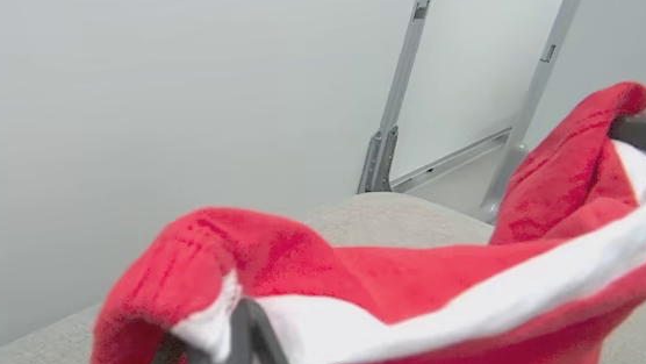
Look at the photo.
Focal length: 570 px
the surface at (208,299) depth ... 9.4cm.
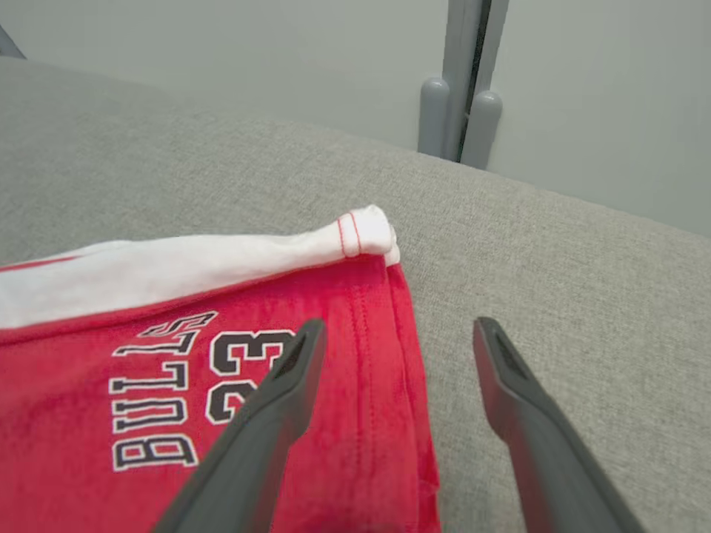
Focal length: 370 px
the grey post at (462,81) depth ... 46.5cm.
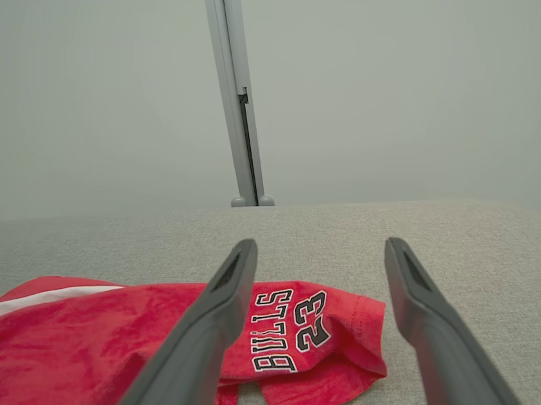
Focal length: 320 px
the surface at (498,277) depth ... 28.0cm.
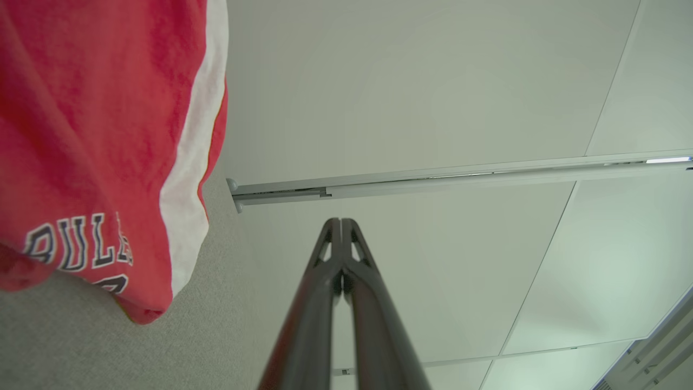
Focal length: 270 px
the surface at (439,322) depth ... 101.9cm.
